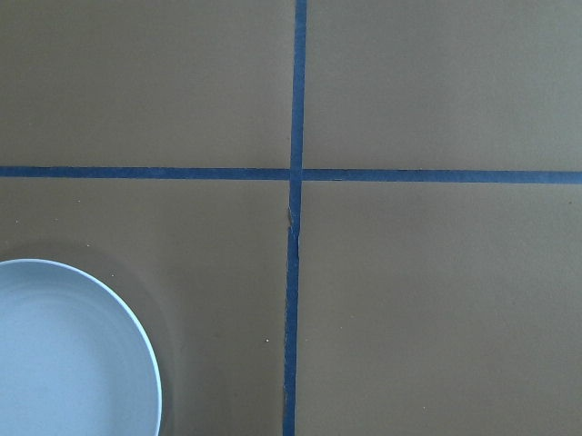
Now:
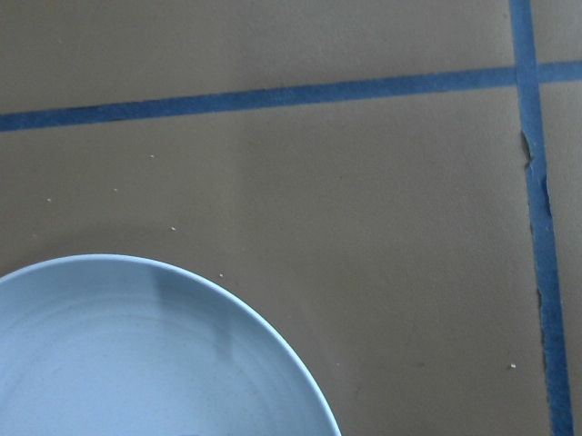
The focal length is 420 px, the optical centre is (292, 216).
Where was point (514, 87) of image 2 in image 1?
[287, 181]
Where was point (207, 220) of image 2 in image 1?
[107, 242]
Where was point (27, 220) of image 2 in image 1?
[3, 232]
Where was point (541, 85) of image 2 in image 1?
[302, 182]
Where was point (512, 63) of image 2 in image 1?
[288, 166]
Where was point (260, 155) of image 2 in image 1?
[141, 207]
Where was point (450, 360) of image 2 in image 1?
[234, 334]
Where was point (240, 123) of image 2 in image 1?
[131, 187]
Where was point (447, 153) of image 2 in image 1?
[246, 216]
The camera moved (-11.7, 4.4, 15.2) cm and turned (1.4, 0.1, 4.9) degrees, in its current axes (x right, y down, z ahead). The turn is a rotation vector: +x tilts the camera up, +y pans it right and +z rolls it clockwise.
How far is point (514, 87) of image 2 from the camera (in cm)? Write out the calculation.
Same point in image 1: (287, 181)
Lens distortion: small
With the camera's turn undone = (287, 181) rotated by (-1.4, -0.1, -4.9) degrees = (284, 192)
Disparity in x = 284 - 514 = -230 px
Pixels from centre = 284 - 292 = -8 px
Depth = (focal length × move right - pixels from centre × move ahead) / disparity = (420 × (-11.7) - (-8) × 15.2) / (-230) = (-4914 - (-121.6)) / (-230) = -4792.4 / (-230) = 20.8 cm
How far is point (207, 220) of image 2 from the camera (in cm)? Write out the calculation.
Same point in image 1: (107, 242)
Lens distortion: small
With the camera's turn undone = (107, 242) rotated by (-1.4, -0.1, -4.9) degrees = (109, 268)
Disparity in x = 109 - 207 = -98 px
Pixels from centre = 109 - 292 = -183 px
Depth = (focal length × move right - pixels from centre × move ahead) / disparity = (420 × (-11.7) - (-183) × 15.2) / (-98) = (-4914 - (-2781.6)) / (-98) = -2132.4 / (-98) = 21.8 cm
